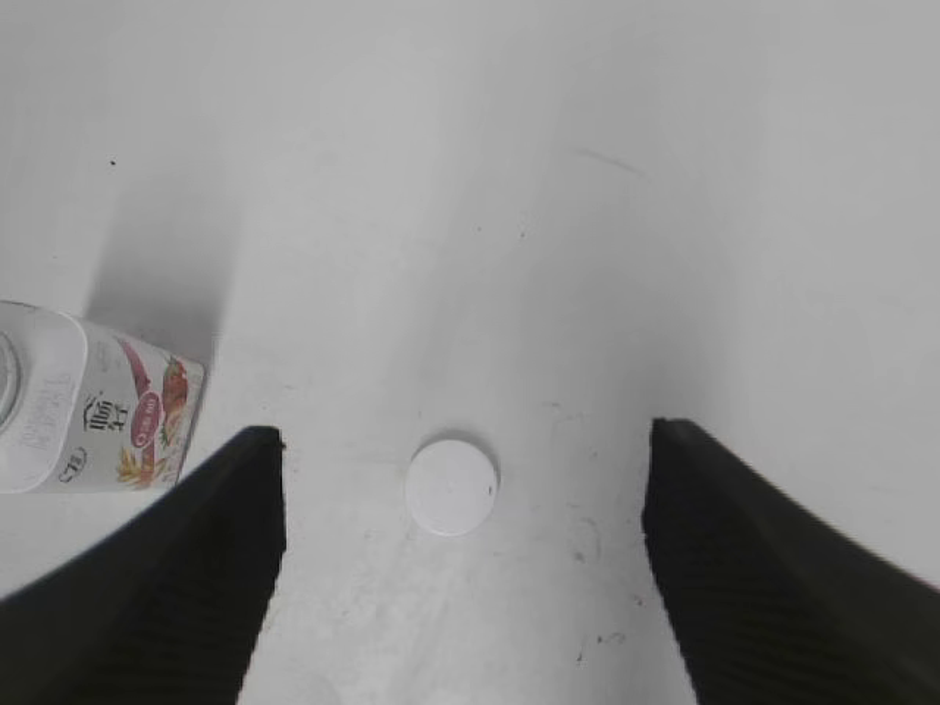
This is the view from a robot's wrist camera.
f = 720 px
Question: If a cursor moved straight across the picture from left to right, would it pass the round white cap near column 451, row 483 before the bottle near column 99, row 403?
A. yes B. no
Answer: B. no

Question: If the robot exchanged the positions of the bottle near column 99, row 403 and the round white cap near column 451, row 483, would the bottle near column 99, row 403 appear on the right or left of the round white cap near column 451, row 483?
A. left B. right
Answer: B. right

